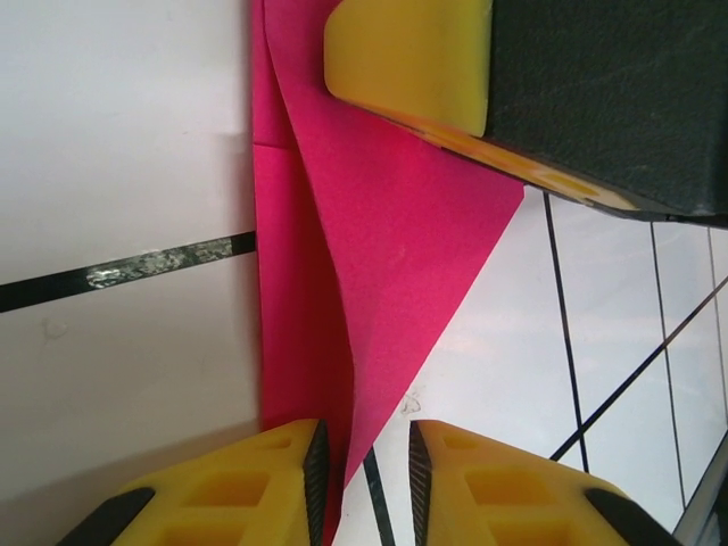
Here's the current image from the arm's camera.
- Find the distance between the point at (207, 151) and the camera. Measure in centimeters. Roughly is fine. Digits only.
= 8
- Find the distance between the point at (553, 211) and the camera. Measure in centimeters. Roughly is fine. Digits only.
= 17
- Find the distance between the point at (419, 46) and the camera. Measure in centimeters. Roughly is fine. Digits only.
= 7
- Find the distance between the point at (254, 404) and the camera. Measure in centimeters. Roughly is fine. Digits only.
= 9
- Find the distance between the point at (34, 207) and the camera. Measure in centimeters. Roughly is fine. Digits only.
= 7
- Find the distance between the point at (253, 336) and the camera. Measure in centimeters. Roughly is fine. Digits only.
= 9
